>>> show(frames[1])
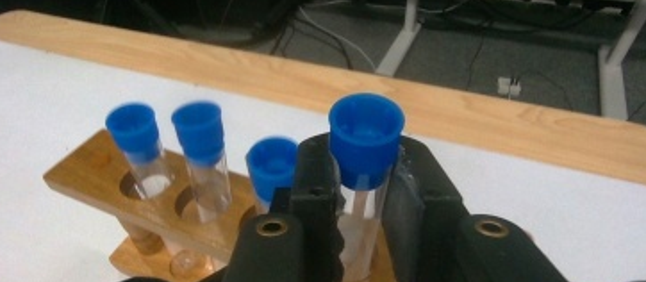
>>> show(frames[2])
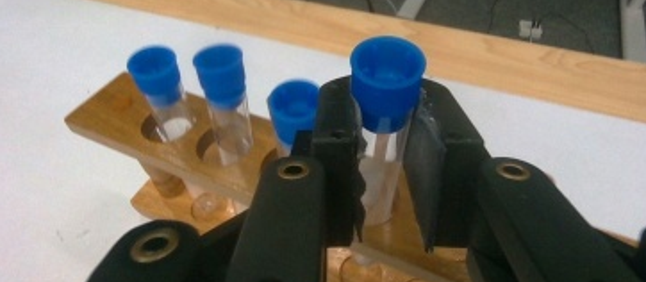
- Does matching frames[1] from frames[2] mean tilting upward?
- Yes.
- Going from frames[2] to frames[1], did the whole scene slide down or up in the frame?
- Down.
